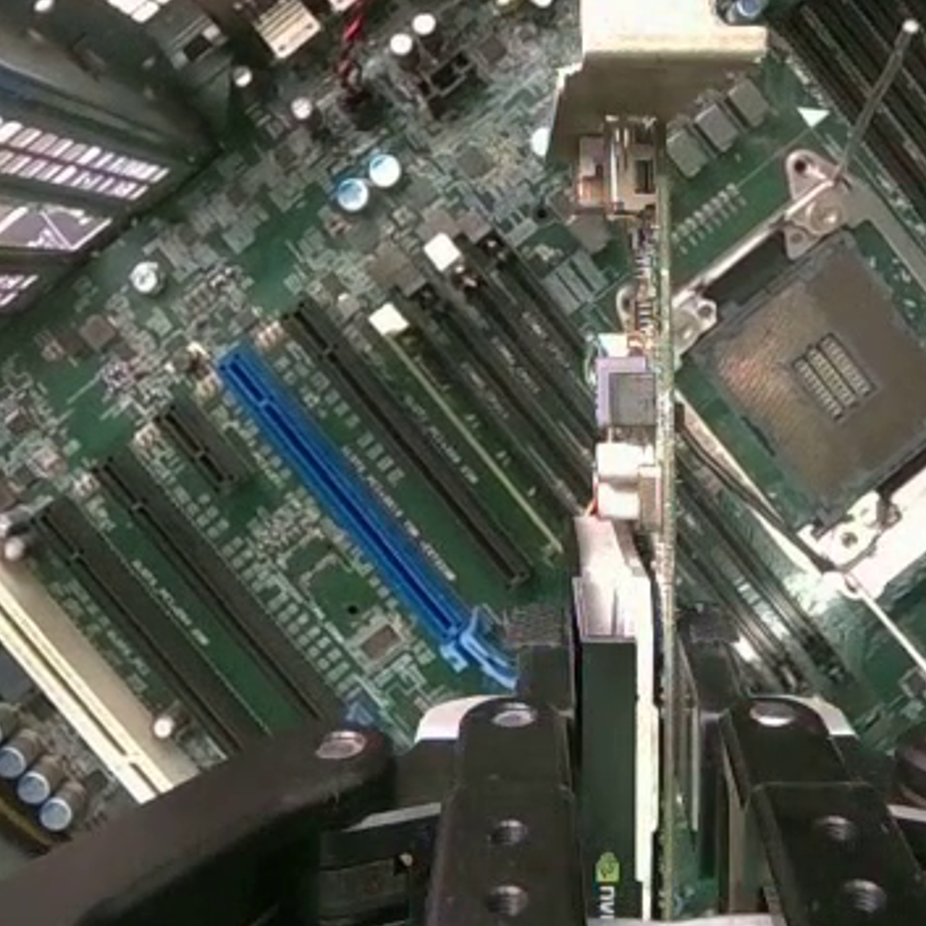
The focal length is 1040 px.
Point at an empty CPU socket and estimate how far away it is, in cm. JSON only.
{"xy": [830, 376], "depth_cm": 26.8}
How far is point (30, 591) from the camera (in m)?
0.26
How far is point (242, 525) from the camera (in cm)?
26.6
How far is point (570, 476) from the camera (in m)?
0.27
